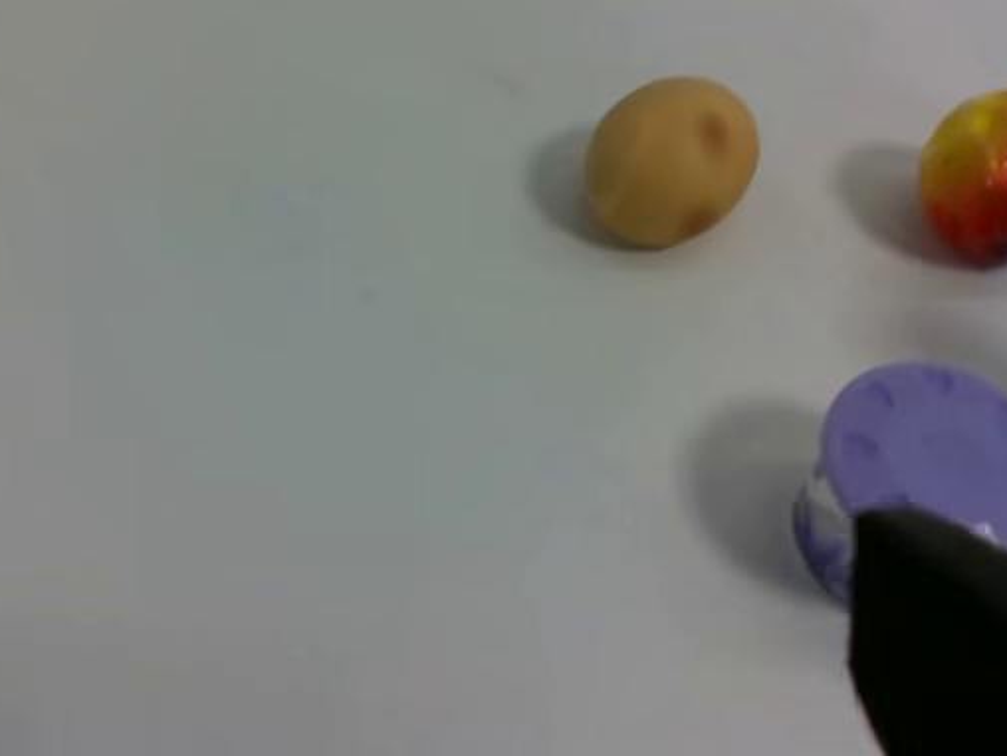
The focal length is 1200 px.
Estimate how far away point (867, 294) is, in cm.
47.5
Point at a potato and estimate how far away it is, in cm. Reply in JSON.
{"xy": [672, 161], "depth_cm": 43.7}
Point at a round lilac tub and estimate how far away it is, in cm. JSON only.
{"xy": [930, 447], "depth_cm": 33.1}
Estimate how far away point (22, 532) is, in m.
0.38
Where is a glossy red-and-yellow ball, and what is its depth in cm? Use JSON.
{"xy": [990, 173], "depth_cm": 43.1}
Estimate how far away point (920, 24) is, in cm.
59.6
